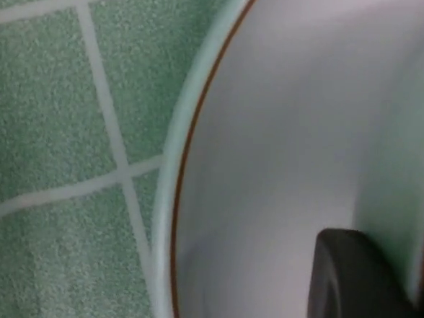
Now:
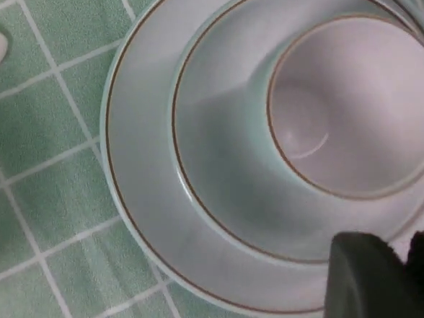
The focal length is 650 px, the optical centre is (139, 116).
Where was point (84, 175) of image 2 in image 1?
[93, 238]
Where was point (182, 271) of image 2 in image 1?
out of view
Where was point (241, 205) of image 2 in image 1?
out of view
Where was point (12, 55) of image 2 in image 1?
out of view
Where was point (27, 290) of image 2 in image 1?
out of view
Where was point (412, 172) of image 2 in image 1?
out of view
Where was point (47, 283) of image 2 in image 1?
out of view
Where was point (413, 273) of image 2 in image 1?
on the gripper
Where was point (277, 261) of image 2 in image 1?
out of view
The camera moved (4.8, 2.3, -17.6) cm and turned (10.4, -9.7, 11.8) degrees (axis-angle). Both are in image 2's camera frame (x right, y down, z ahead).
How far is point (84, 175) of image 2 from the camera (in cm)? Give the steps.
Same point in image 1: (93, 238)
Lens distortion: small
With the camera's turn undone = (93, 238) rotated by (-10.4, 9.7, -11.8) degrees = (244, 362)
Disparity in y = 362 - 175 = 187 px
Pixels from centre = 362 - 116 = 246 px
Depth = (focal length * move down - pixels from centre * move ahead) / disparity = (650 * 2.3 - 246 * (-17.6)) / 187 = (1495 - (-4329.6)) / 187 = 5824.6 / 187 = 31.1 cm
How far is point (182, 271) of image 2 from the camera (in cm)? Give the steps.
Same point in image 1: out of view, so can't triangulate
Depth by eye ~ 29.9 cm
